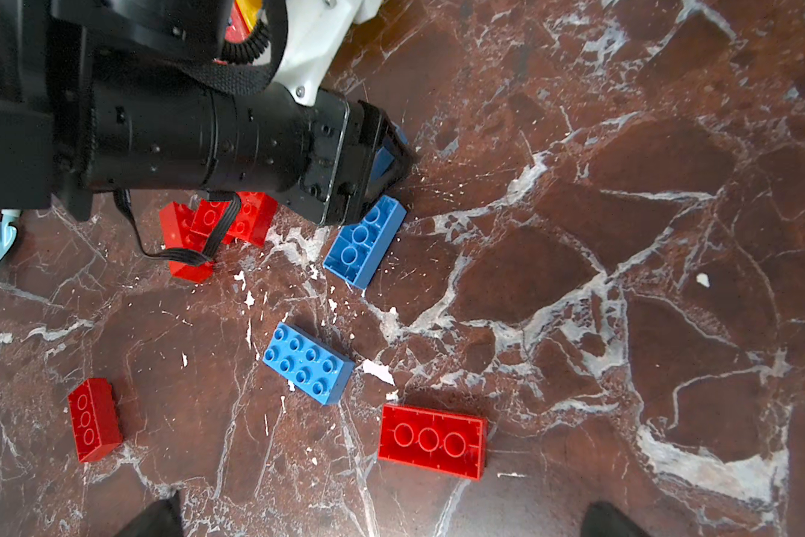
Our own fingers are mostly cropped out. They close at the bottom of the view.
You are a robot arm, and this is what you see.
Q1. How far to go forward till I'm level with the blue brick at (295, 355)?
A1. approximately 0.185 metres

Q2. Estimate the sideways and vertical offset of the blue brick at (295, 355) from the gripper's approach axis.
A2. left 0.061 metres, down 0.089 metres

